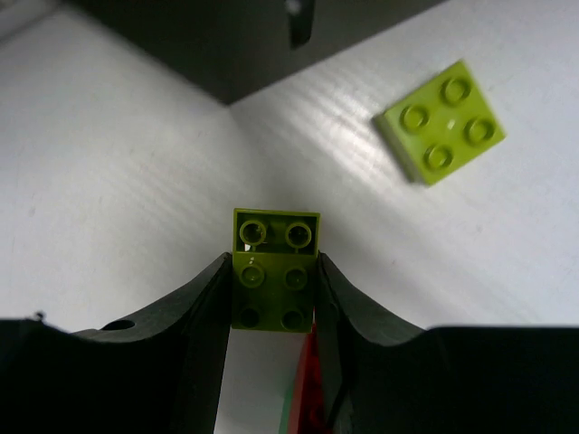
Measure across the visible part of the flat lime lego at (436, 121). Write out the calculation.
True size: about 3.2 cm
Opposite edges: (415, 89), (464, 165)
Size in pixels = sqrt((464 - 415)^2 + (165 - 89)^2) = 90 px
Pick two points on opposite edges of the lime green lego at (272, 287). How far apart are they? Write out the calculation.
True size: about 4.4 cm
Opposite edges: (270, 330), (277, 211)
Size in pixels = sqrt((277 - 270)^2 + (330 - 211)^2) = 119 px
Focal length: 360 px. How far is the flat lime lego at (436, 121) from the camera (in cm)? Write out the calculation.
Depth = focal length * true size / size in pixels = 360 * 3.2 / 90 = 12.8 cm
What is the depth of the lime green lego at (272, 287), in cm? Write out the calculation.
Depth = focal length * true size / size in pixels = 360 * 4.4 / 119 = 13.3 cm
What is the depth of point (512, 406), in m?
0.03
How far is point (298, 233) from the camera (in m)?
0.13
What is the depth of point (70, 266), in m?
0.15
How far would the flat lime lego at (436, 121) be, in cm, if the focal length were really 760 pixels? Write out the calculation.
Depth = focal length * true size / size in pixels = 760 * 3.2 / 90 = 27.0 cm
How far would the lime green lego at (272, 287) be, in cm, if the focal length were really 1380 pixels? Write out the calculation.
Depth = focal length * true size / size in pixels = 1380 * 4.4 / 119 = 51.0 cm
